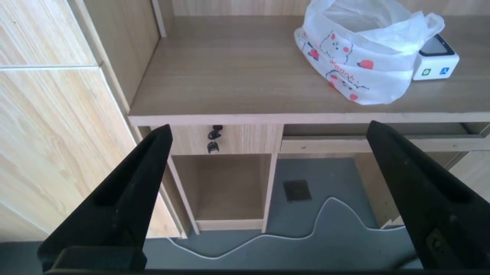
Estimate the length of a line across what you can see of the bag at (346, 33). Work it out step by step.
True size ≈ 24.7 cm
Edges: (305, 13), (414, 67)
Size in the image = √((414 − 305)² + (67 − 13)²) = 122 px
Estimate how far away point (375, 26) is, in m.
0.59
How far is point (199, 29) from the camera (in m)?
0.69
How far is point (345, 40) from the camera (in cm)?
46.4
